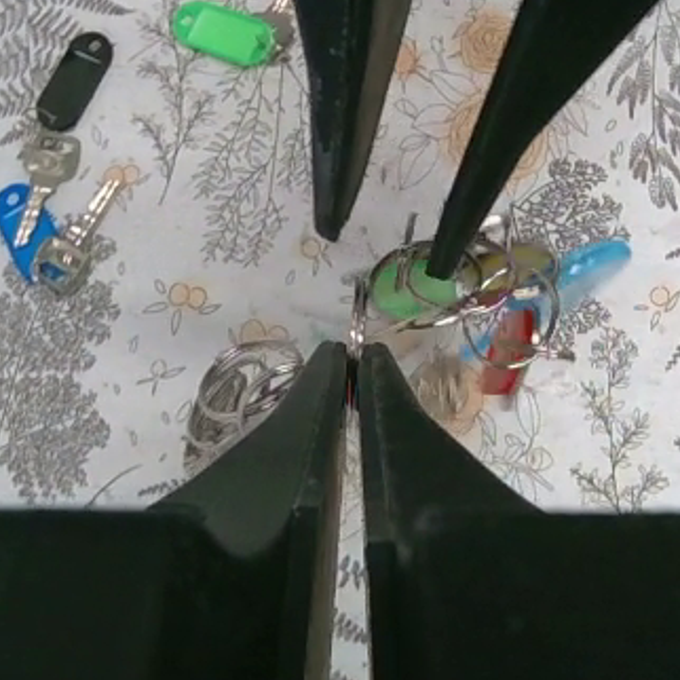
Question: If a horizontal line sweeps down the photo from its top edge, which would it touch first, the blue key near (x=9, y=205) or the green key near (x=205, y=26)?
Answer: the green key

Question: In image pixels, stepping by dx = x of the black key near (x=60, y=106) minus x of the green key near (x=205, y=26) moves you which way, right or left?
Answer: left

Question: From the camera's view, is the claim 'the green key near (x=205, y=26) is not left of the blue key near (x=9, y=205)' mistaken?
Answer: no

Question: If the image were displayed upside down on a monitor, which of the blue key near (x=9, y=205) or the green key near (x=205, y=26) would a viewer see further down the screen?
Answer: the green key

